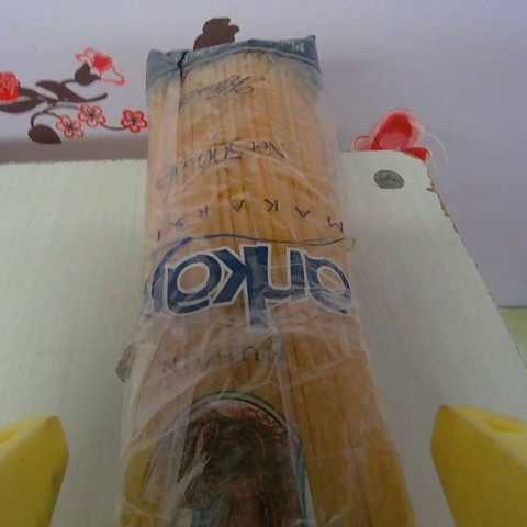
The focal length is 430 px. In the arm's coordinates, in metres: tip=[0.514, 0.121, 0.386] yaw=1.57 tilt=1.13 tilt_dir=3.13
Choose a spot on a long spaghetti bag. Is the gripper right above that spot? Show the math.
Long spaghetti bag: pixel (244, 309)
Where the gripper would land: (248, 431)
Offset right in the picture ≈ 0.000 m
Offset up in the picture ≈ 0.023 m
Picture right, in the arm's axes = (cos(yaw), sin(yaw)) = (cos(1.57), sin(1.57)) = (0.001, 1.000)
Picture up, in the arm's axes = (-sin(yaw), cos(yaw)) = (-1.000, 0.001)
Move = offset right × picture right + offset up × picture up = 0.000 × (0.001, 1.000) + 0.023 × (-1.000, 0.001) = (-0.023, 0.000) m
Target = tip + move = (0.514, 0.121) + (-0.023, 0.000) = (0.491, 0.121) m
Length of the move = √((-0.023)² + 0.000²) = 0.023 m
Lined up (within 0.02 m)? 0.023 ≥ 0.02, so no
